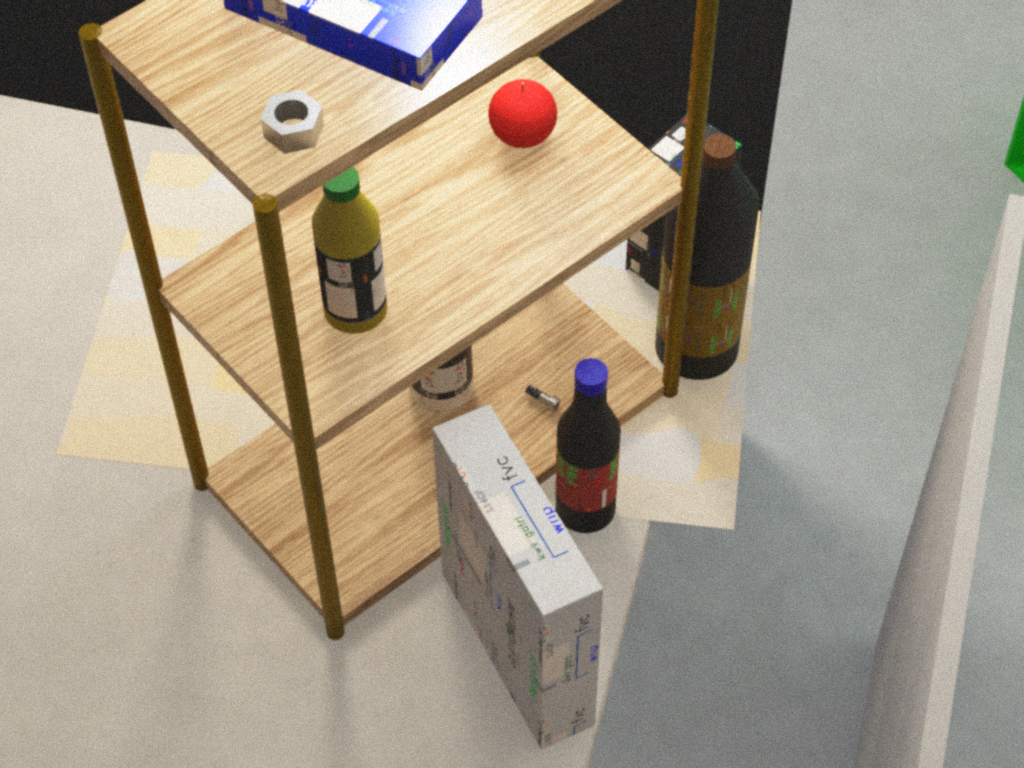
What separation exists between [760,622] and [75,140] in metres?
1.186

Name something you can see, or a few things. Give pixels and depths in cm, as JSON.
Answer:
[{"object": "nut", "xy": [288, 111], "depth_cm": 143.8}, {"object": "bottle", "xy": [349, 256], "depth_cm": 162.9}]

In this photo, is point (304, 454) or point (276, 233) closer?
point (276, 233)

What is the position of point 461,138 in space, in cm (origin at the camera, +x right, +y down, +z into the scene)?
(-4.6, -22.6, 184.3)

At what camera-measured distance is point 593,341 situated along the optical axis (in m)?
2.087

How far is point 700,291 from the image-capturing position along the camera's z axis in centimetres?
195.9

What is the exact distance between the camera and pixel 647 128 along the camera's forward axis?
8.316ft

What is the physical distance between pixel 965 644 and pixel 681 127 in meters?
1.092

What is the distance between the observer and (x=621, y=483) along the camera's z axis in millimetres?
2007

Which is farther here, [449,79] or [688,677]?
[688,677]

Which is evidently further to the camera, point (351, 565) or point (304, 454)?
point (351, 565)

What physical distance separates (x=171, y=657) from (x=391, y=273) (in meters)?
0.441

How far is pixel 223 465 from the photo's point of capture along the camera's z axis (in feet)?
6.566

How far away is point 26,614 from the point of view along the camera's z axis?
1926mm

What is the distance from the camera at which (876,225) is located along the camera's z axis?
10.689 feet

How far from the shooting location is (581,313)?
2.108 m

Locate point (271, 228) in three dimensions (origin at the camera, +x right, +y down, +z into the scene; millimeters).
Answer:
(-169, -109, 1411)

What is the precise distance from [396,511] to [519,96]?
437 millimetres
